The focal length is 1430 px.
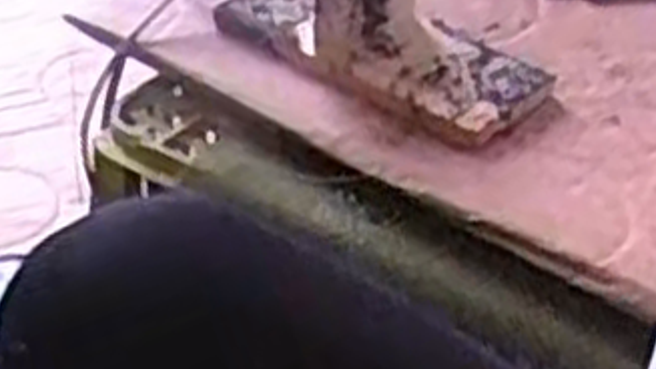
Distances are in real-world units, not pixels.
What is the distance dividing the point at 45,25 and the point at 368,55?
78.5 centimetres

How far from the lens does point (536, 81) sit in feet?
2.735

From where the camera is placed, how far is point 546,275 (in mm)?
695

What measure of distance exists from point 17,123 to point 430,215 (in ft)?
2.410

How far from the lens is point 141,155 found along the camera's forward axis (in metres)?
0.834

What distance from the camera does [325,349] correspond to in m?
0.597

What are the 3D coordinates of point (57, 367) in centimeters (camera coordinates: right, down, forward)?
(-10.4, 7.0, 55.2)

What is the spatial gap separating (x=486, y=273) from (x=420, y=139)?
0.347 feet

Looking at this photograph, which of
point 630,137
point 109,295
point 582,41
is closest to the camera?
point 109,295

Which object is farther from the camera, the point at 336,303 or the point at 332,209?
the point at 332,209

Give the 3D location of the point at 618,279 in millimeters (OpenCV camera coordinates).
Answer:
(141, 46, 691)

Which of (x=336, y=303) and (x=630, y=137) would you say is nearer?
(x=336, y=303)

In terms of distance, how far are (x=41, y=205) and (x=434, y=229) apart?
0.633 m

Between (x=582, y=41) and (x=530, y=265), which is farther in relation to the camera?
(x=582, y=41)

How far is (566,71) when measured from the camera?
2.807 ft

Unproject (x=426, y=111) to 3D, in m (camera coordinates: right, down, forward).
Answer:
(0.055, -0.041, 0.797)

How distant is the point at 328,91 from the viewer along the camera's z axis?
81.8 centimetres

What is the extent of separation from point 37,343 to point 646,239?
32.0 centimetres

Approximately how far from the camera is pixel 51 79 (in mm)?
1462

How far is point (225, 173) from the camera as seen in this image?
79.9cm

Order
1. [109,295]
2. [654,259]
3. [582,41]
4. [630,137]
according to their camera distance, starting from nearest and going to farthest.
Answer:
[109,295] → [654,259] → [630,137] → [582,41]

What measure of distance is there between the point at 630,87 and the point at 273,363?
35.5 centimetres

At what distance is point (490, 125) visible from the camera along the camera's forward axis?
79.7 cm
